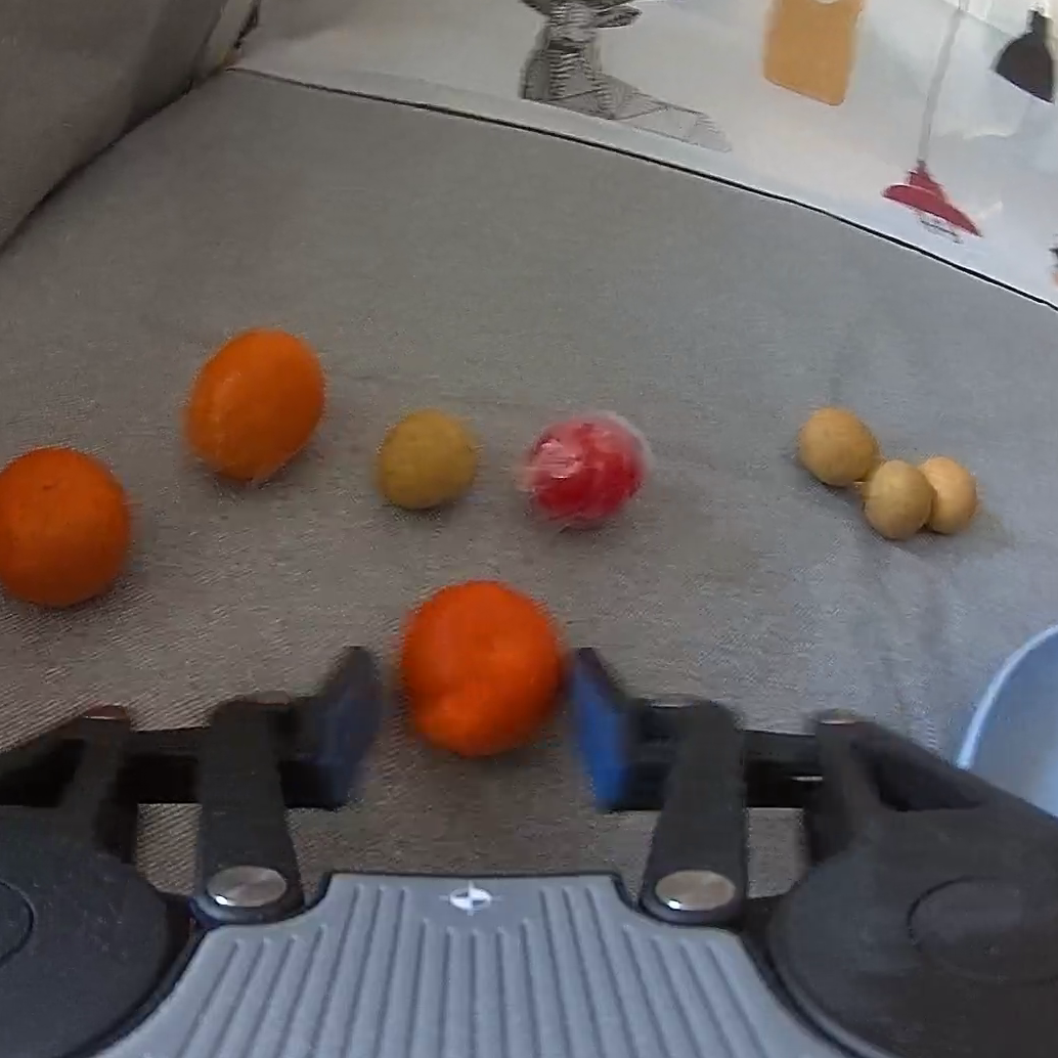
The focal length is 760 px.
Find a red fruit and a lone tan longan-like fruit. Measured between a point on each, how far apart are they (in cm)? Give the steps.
Red fruit: pixel (585, 471), depth ~ 19.9 cm
Lone tan longan-like fruit: pixel (427, 460), depth ~ 19.9 cm
Gap in the image plane ~ 4.2 cm
Depth gap = 19.9 - 19.9 = 0.0 cm
Total distance = sqrt(gap in the image plane**2 + depth gap**2) = sqrt(4.2**2 + 0.0**2) = 4.2 cm
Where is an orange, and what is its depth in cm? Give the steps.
Position in the image: (480, 665)
Edge pixels: (476, 758), (487, 581)
Size in pixels = sqrt((487 - 476)**2 + (758 - 581)**2) = 177 px
Real size ~ 3.8 cm
Depth = focal length * real size / size in pixels = 760 * 3.8 / 177 = 16.3 cm
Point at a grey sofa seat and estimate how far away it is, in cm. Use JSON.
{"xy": [601, 292], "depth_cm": 28.9}
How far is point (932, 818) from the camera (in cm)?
6.4
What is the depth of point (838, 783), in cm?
7.6
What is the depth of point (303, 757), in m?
0.09
